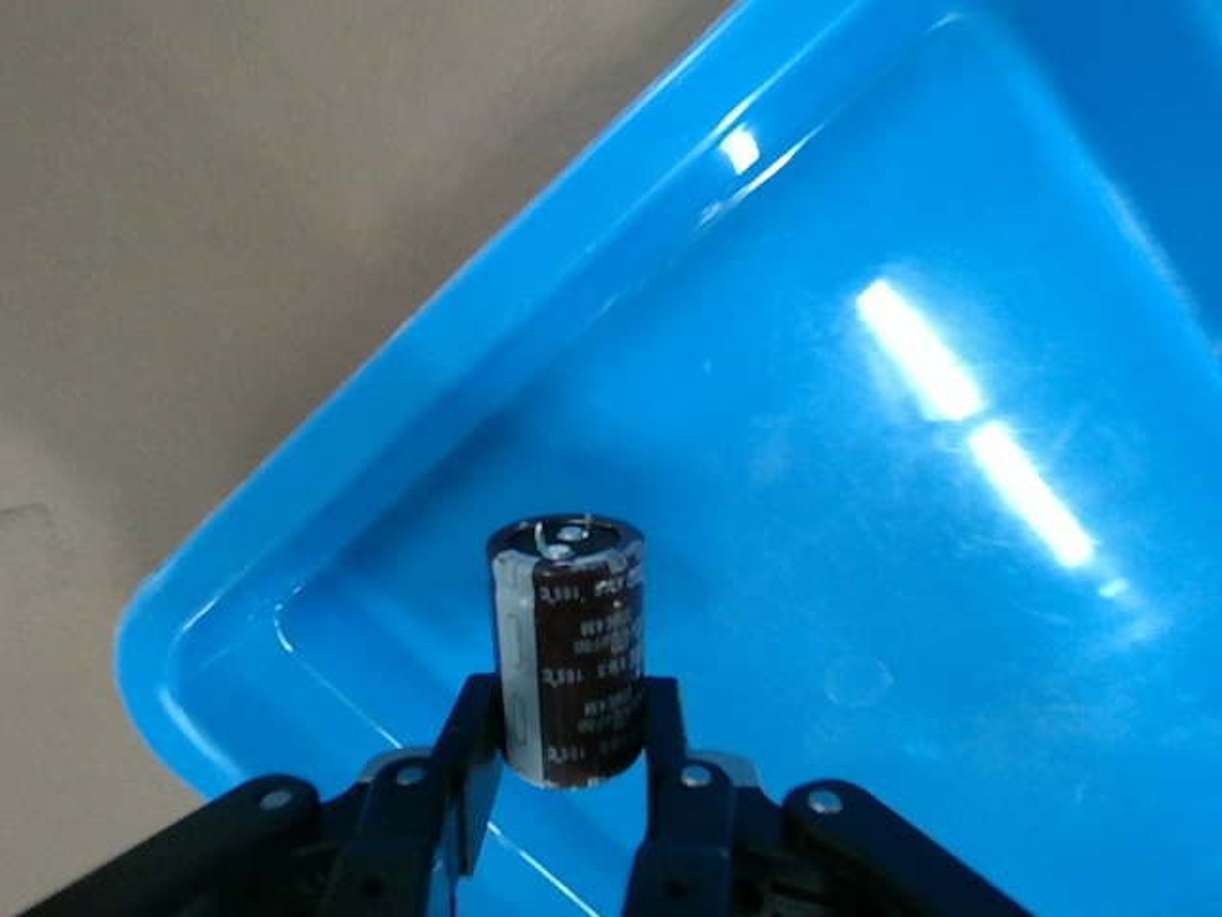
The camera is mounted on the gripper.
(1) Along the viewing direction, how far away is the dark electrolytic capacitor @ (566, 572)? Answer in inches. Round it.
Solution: The depth is 5 inches.
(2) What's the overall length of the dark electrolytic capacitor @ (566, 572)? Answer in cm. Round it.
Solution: I'd guess 5 centimeters.
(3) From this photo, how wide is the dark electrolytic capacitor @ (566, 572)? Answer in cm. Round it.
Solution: The dark electrolytic capacitor @ (566, 572): about 3 centimeters.
